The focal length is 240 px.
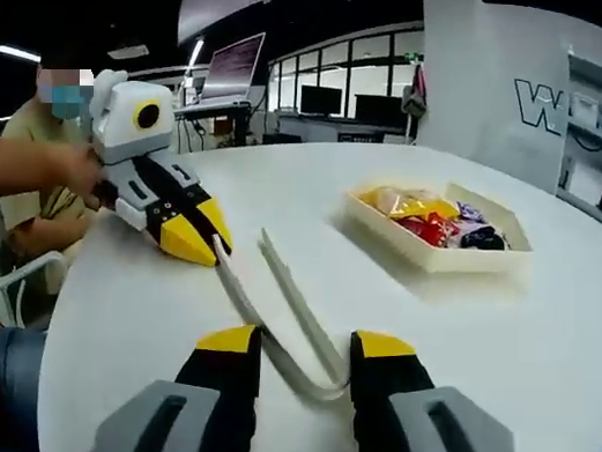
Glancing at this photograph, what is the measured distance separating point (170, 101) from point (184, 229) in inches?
4.60

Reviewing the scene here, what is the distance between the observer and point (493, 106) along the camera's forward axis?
1611 millimetres

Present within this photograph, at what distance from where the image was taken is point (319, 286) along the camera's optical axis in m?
0.165

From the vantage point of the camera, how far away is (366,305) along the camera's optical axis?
148mm

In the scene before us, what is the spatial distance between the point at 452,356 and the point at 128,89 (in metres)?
0.296

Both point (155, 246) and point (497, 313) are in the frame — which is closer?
point (497, 313)

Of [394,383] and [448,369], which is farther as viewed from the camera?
[448,369]

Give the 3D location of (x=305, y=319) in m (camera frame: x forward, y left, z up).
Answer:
(0.137, -0.003, -0.055)

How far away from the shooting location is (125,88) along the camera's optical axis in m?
0.137

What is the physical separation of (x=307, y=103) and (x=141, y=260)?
9.505 ft

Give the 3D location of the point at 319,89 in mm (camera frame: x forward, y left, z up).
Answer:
(2604, -222, 1637)

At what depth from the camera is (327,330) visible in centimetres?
13.0

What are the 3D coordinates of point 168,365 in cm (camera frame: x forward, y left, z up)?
(9.7, 6.8, -7.2)

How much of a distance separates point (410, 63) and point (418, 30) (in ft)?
1.861

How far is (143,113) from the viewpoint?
6.20 inches

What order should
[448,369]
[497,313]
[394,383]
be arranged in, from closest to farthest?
[394,383], [448,369], [497,313]

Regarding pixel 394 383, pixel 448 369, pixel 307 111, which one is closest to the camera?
pixel 394 383

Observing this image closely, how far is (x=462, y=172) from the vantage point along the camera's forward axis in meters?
0.584

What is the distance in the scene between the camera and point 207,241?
0.614ft

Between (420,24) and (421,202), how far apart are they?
12.289ft

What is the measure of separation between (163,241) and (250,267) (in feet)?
0.237

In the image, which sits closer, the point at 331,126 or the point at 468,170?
the point at 468,170

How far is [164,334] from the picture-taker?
4.51 inches
